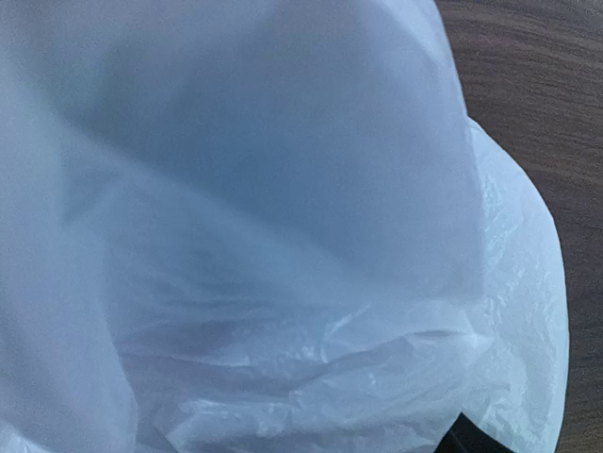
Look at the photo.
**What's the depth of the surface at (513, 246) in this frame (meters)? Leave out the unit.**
0.110

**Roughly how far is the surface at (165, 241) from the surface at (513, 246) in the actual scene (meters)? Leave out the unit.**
0.144

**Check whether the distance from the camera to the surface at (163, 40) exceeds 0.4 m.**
No

